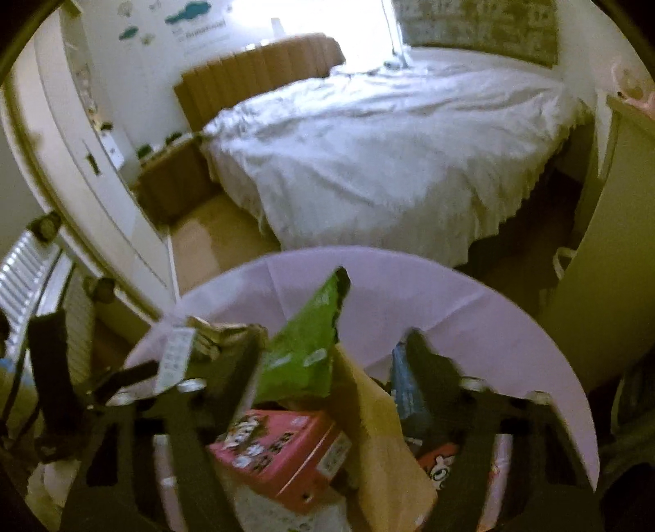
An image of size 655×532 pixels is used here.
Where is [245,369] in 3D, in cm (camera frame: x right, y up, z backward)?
(-3.1, -3.6, -8.6)

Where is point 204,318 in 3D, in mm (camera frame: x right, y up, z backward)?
(-145, -53, -267)

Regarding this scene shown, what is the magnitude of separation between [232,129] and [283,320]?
1.506m

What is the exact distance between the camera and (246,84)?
158.8 cm

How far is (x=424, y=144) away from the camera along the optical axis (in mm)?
522

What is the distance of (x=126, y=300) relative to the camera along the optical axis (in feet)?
2.357

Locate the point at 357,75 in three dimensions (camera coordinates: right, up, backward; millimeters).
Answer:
(238, 1675, -1659)

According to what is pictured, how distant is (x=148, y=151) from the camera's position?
1518mm

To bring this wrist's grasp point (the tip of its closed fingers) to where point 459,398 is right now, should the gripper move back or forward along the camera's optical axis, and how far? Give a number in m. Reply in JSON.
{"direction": "back", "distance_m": 0.063}

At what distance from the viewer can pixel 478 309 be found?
0.200m

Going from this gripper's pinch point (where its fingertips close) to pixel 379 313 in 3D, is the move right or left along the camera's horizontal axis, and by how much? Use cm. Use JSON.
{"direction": "right", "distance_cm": 4.5}

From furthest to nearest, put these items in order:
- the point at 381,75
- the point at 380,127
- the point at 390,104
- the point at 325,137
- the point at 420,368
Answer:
the point at 381,75
the point at 390,104
the point at 325,137
the point at 380,127
the point at 420,368

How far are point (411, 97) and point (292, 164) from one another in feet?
3.293

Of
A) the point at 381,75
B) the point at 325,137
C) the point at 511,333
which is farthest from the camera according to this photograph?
the point at 381,75

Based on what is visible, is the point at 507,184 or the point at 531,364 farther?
the point at 507,184

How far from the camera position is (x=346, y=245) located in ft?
1.271

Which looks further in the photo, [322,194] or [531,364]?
[322,194]

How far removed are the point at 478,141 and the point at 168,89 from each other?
2205mm

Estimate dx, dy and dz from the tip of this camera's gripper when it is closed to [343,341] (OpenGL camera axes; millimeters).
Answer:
(11, -24, -87)

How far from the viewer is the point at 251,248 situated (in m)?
1.223

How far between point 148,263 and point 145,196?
77.8 cm

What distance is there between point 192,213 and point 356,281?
1827mm

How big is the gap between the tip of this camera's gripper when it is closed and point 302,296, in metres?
0.130

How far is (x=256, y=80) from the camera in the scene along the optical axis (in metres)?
1.615

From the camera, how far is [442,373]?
7.7cm

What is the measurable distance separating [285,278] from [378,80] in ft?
6.294

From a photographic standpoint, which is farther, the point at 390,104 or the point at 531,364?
the point at 390,104
